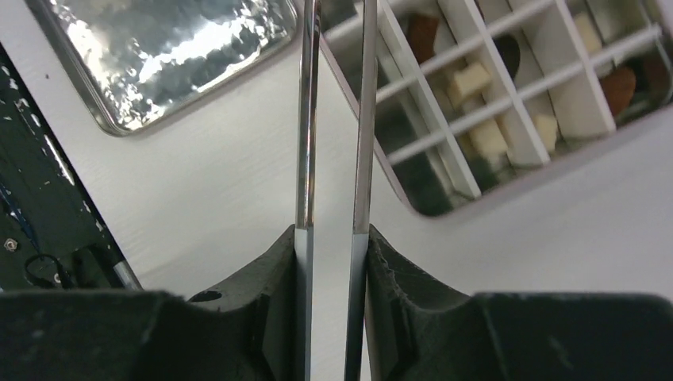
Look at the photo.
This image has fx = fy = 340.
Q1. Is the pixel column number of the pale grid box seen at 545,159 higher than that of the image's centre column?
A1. yes

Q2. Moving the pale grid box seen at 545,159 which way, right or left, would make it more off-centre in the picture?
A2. right

